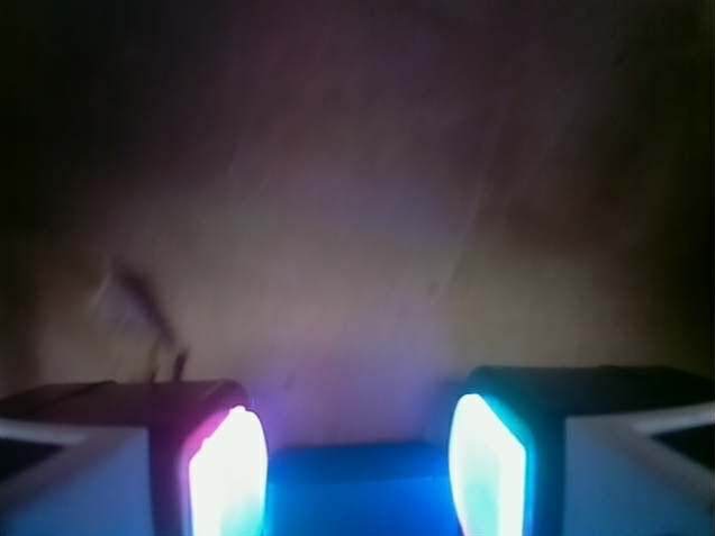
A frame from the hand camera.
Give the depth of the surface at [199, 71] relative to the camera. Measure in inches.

It's roughly 2.6 in from the lens.

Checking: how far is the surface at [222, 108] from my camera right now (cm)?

It's about 6.7 cm away.

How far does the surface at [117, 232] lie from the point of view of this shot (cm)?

About 6.3 cm.

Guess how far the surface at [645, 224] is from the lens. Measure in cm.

8.0 cm, roughly.

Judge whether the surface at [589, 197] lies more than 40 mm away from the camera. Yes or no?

Yes

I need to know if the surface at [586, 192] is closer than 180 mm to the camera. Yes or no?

Yes

